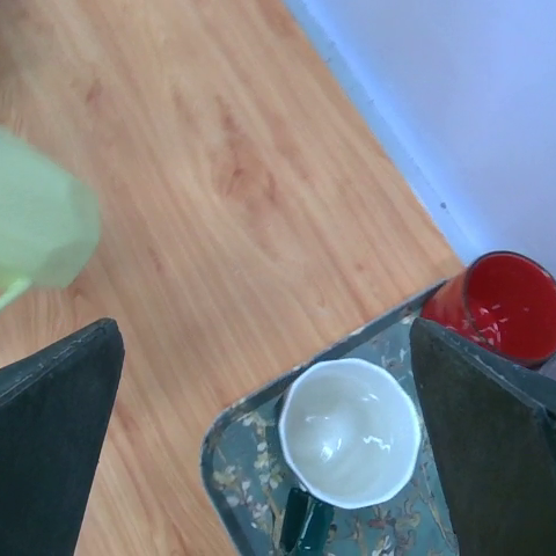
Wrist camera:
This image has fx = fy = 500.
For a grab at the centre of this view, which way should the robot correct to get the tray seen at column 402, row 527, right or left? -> right
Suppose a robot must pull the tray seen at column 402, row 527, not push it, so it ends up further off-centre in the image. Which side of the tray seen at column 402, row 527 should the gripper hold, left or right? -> right
